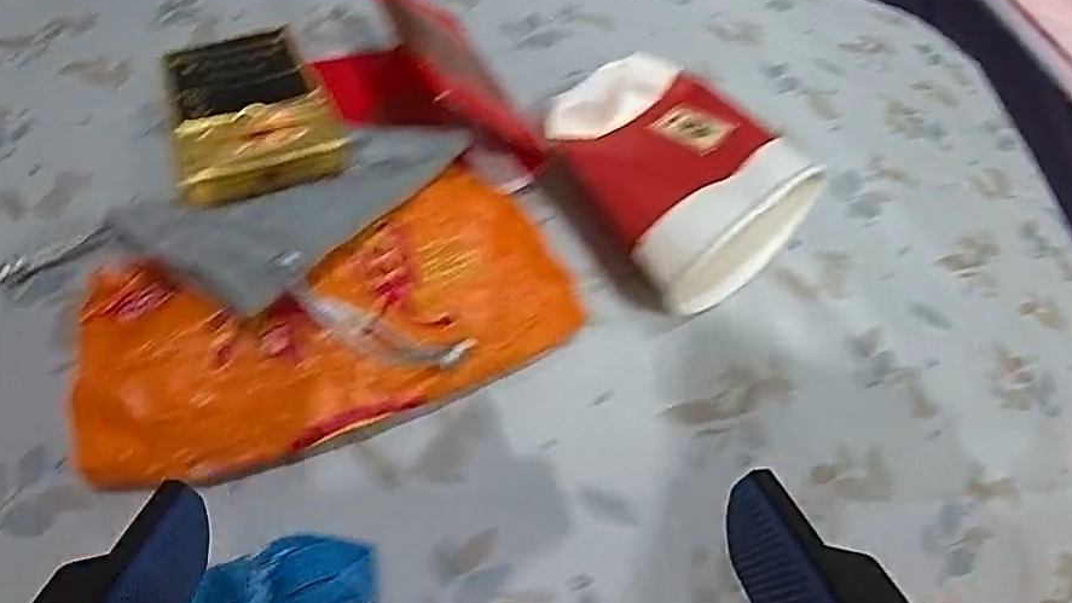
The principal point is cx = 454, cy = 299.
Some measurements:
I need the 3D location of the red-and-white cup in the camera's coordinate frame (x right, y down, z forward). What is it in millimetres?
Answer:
(74, -28, 226)
